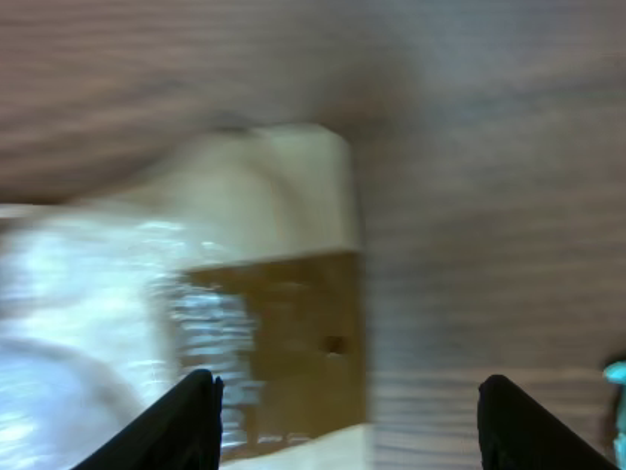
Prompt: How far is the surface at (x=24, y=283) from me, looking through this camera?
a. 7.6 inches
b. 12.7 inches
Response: a

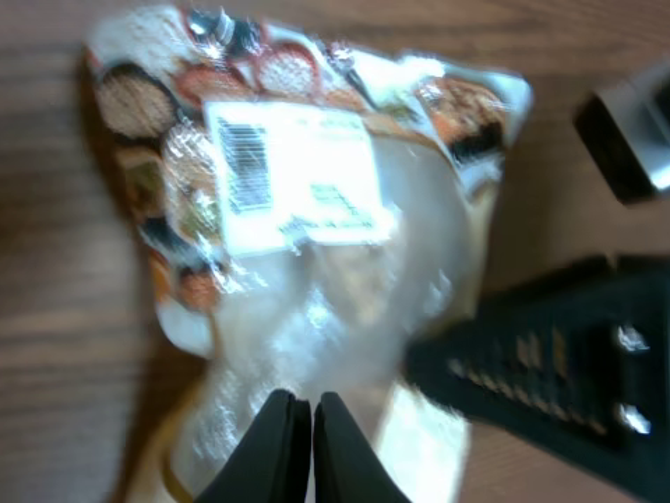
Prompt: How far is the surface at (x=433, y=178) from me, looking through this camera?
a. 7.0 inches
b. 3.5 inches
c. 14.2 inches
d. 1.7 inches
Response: a

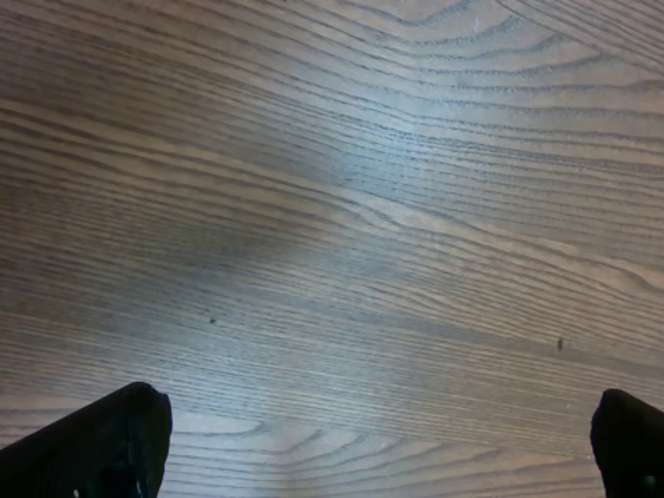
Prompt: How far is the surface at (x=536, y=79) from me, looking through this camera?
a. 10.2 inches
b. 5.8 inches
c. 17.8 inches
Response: a

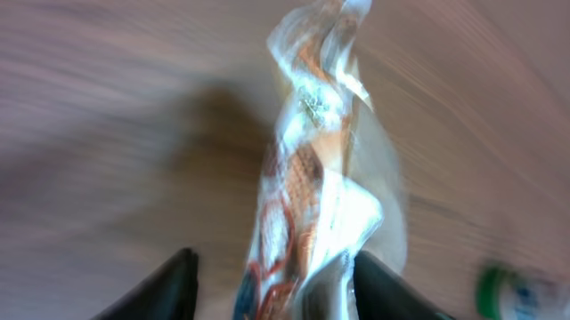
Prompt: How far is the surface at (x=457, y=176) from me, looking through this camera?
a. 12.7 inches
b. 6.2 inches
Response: a

